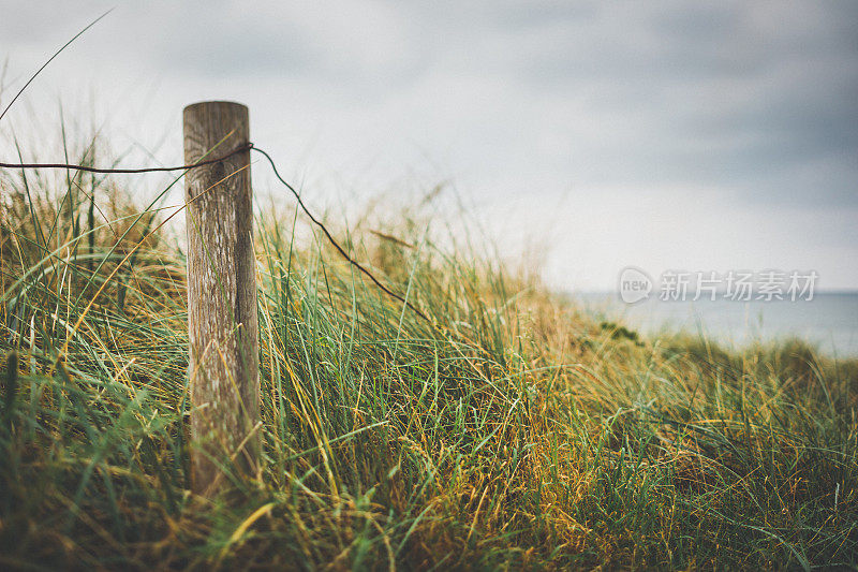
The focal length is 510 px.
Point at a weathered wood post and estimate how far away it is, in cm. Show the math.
Location: (220, 297)
Opposite edges: (217, 101), (223, 484)
Size in the image = √((223 − 217)² + (484 − 101)²) = 383 px
Physical size ≈ 58.0 cm
Distance = focal length × physical size / size in the image = 510 × 58.0 / 383 = 77.2 cm
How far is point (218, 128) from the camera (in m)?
0.76
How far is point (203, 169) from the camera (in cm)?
75.9
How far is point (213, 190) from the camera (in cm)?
76.2
